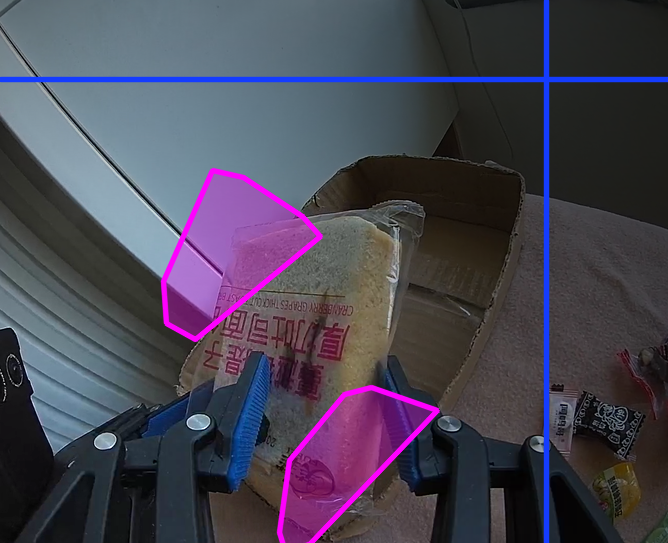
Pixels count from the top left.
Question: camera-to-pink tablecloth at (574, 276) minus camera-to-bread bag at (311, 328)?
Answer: About 76 millimeters.

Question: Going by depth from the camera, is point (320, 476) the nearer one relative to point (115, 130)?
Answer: Yes.

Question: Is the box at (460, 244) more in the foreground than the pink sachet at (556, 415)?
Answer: No.

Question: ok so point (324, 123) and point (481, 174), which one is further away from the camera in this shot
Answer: Point (324, 123).

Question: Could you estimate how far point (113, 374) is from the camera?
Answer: About 334 millimeters.

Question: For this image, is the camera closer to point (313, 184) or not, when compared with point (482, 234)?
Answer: No.

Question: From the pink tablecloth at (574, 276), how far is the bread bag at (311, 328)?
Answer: About 203 millimeters.

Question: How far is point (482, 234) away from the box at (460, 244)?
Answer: About 22 millimeters.

